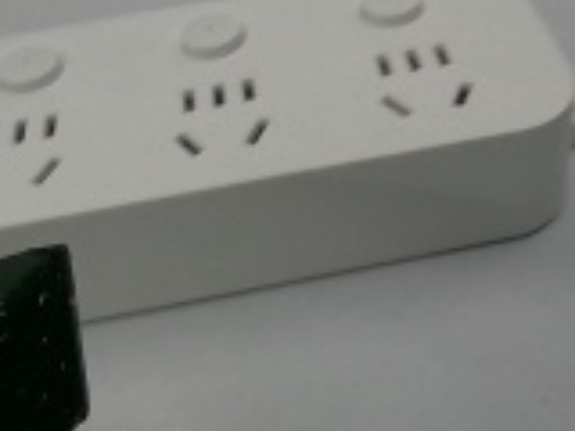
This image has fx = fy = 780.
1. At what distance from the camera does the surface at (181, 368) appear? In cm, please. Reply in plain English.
The depth of the surface at (181, 368) is 15.6 centimeters.
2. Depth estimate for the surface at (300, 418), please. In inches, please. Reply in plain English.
Looking through the camera, the surface at (300, 418) is about 5.6 inches away.
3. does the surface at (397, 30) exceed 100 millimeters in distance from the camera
Yes.
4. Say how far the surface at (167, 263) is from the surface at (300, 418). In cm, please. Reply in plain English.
Taking depth into account, the surface at (167, 263) and the surface at (300, 418) are 4.1 centimeters apart.
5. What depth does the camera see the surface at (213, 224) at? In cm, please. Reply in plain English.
From the lens, the surface at (213, 224) is about 15.3 centimeters away.
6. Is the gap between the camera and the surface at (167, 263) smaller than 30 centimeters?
Yes.
